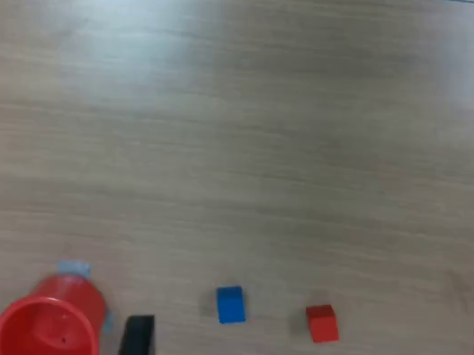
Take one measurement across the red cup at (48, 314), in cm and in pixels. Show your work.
Actual size ≈ 9.6 cm
Opposite edges: (2, 314), (105, 314)
Size in pixels = 105 − 2 = 103 px
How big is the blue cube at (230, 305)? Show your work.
Actual size ≈ 3.3 cm
Opposite edges: (229, 288), (232, 322)
Size in pixels = √((232 − 229)² + (322 − 288)²) = 34 px
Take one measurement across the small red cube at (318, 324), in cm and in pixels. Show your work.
Actual size ≈ 2.5 cm
Opposite edges: (309, 326), (336, 321)
Size in pixels = √((336 − 309)² + (326 − 321)²) = 27 px
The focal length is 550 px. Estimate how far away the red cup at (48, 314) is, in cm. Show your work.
Depth = focal length × actual size / size in pixels = 550 × 9.6 / 103 = 51.3 cm
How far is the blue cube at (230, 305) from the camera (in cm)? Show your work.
Depth = focal length × actual size / size in pixels = 550 × 3.3 / 34 = 53.4 cm
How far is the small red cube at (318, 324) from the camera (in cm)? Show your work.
Depth = focal length × actual size / size in pixels = 550 × 2.5 / 27 = 50.9 cm
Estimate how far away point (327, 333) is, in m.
0.53
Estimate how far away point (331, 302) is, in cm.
55.1
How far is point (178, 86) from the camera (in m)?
0.52
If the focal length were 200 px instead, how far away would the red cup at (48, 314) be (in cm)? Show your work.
Depth = focal length × actual size / size in pixels = 200 × 9.6 / 103 = 18.6 cm
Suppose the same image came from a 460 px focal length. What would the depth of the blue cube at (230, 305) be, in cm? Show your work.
Depth = focal length × actual size / size in pixels = 460 × 3.3 / 34 = 44.6 cm
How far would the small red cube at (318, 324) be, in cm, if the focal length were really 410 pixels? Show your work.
Depth = focal length × actual size / size in pixels = 410 × 2.5 / 27 = 38.0 cm
